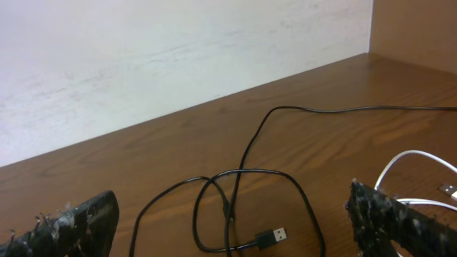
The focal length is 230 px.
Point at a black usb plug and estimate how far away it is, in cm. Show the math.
Pixel: (267, 238)
Edges: (256, 243), (285, 232)
Size in pixels = sqrt((285 - 256)**2 + (243 - 232)**2) = 31 px
Physical size ~ 3.3 cm
Distance = focal length * physical size / size in pixels = 230 * 3.3 / 31 = 24.5 cm
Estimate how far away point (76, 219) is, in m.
0.072
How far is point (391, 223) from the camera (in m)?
0.070
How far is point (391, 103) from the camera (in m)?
0.434
